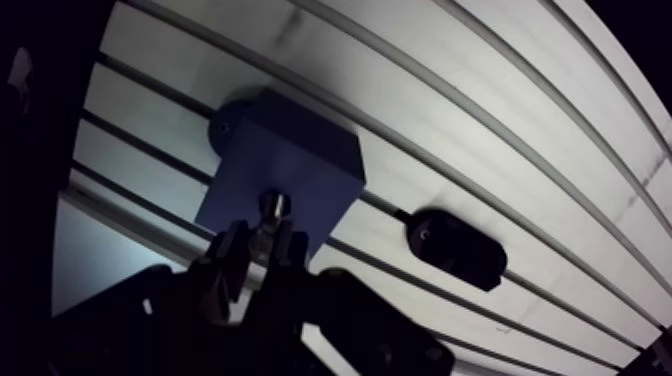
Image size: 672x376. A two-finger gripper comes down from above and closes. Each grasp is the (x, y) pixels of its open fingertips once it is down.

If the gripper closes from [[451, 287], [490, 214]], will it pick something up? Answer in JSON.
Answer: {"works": true}

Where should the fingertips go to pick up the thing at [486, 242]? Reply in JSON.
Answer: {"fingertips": [[443, 280], [482, 212]]}

